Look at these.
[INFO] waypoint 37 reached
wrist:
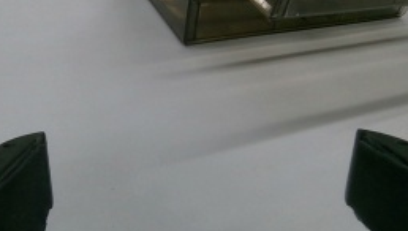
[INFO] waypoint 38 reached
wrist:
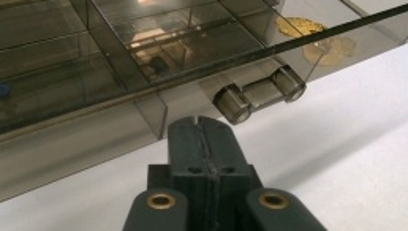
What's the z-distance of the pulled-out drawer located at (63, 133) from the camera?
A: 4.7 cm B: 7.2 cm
B
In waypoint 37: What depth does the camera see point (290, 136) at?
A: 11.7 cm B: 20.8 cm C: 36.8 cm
B
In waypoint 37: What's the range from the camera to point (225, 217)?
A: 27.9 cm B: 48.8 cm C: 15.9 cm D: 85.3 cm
C
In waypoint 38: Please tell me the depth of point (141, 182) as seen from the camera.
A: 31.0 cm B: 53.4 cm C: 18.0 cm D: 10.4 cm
C
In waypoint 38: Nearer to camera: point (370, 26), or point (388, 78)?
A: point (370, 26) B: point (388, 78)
A
